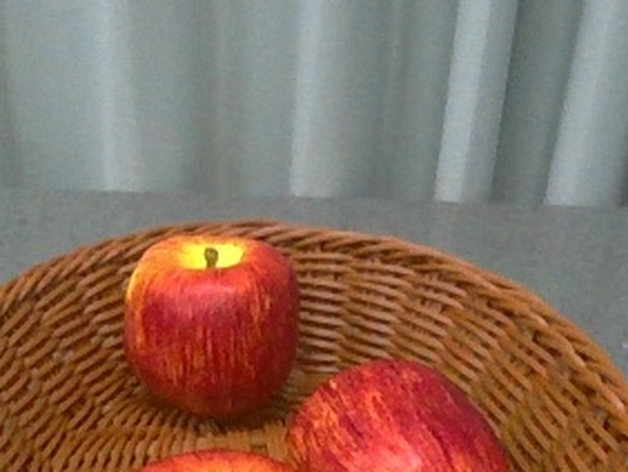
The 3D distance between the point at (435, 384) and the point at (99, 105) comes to 42.2 centimeters.
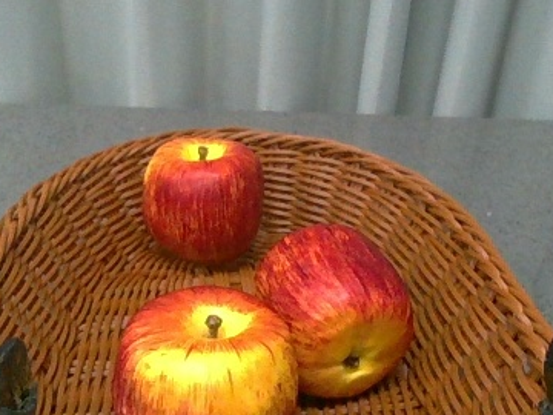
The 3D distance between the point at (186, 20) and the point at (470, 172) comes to 30.8 centimeters.
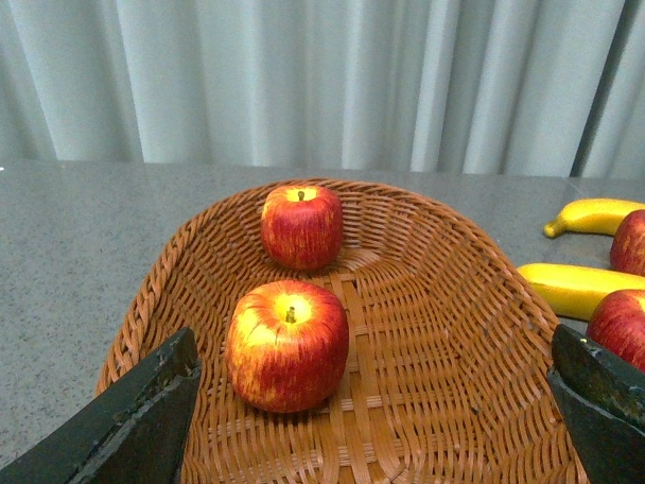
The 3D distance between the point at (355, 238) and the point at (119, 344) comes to 23.1 centimeters.
